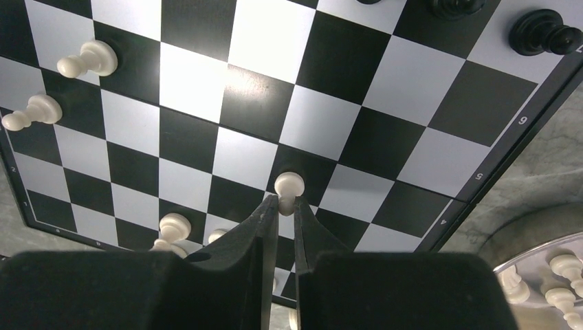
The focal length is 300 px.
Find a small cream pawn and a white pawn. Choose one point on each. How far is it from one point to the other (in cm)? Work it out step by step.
Small cream pawn: at (290, 185), depth ≈ 15.8 cm
White pawn: at (95, 60), depth ≈ 13.3 cm
Difference in the image plane ≈ 10.5 cm
Depth difference = 15.8 − 13.3 = 2.5 cm
Straight-line distance = √(difference in the image plane² + depth difference²) = √(10.5² + 2.5²) = 10.8 cm
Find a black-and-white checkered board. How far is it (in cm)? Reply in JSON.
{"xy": [375, 97], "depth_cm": 13.2}
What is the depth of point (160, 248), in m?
0.183
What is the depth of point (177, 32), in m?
0.129
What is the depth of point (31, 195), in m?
0.205
